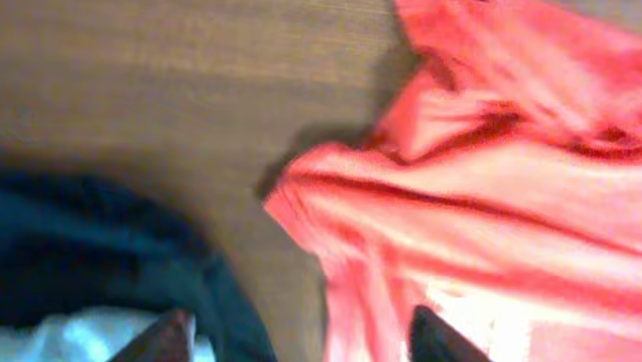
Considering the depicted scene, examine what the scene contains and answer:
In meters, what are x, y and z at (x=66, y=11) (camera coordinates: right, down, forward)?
(-0.178, -0.118, 0.300)

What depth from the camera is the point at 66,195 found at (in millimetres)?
280

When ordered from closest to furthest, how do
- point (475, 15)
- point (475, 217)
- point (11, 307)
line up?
point (11, 307)
point (475, 15)
point (475, 217)

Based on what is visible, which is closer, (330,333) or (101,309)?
(101,309)

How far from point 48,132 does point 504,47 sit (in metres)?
0.32

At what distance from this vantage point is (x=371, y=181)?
0.31 m

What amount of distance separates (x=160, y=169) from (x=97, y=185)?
43 mm

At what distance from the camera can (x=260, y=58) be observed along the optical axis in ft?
0.99

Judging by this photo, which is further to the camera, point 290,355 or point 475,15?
point 290,355

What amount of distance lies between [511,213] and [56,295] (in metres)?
0.29

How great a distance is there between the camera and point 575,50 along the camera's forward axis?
30.2 centimetres

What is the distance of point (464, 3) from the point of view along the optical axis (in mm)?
285

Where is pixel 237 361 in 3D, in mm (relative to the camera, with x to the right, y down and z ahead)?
(-53, 113, 279)

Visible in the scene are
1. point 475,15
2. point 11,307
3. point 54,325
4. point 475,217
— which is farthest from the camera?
point 475,217

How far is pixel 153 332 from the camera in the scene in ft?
0.26

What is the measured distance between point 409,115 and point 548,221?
4.68 inches

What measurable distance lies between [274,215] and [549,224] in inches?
7.41

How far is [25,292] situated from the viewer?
0.834 feet

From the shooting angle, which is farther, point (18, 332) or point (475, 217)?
point (475, 217)

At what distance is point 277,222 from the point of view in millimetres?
307

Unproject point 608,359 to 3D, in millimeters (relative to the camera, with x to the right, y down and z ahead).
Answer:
(197, 123, 313)

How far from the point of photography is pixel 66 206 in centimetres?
27.0

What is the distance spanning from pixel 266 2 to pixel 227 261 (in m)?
0.18
